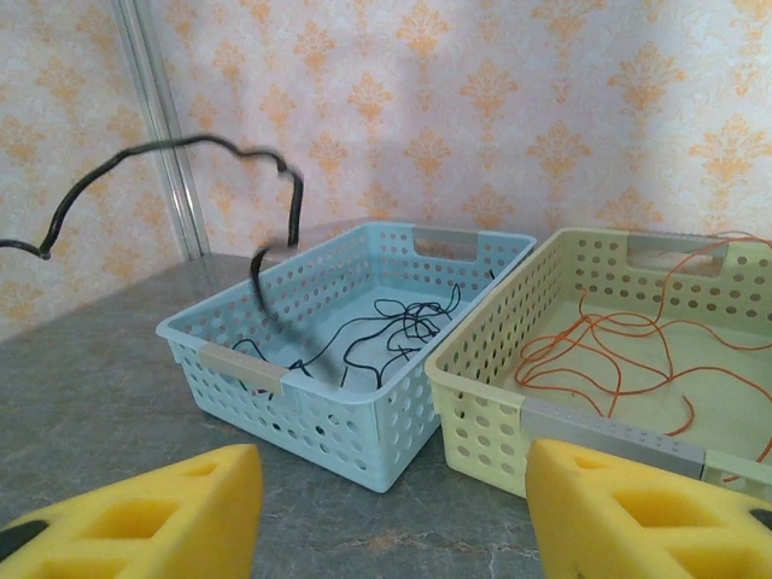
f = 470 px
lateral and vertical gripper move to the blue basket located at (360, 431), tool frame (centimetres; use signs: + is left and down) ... (1.8, 12.3)
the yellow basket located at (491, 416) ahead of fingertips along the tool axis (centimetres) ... 13.5
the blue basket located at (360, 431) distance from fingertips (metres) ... 0.187
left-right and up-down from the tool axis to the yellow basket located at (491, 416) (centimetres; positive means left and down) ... (-5.6, 10.8)
